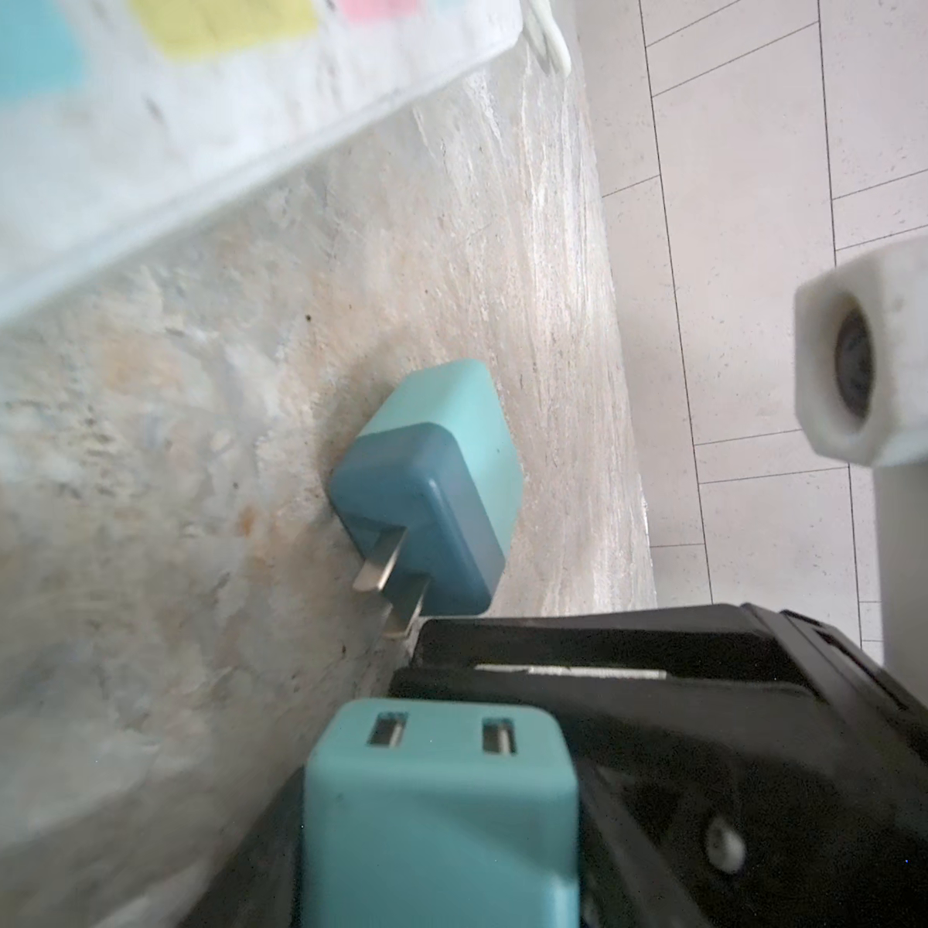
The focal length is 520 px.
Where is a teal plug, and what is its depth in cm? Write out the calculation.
Pixel: (440, 811)
Opposite edges: (302, 813), (578, 813)
Size in the image = 578 - 302 = 276 px
True size ≈ 3.9 cm
Depth = focal length * true size / size in the image = 520 * 3.9 / 276 = 7.3 cm
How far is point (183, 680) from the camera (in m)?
0.077
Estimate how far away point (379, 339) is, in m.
0.130
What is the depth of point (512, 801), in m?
0.072
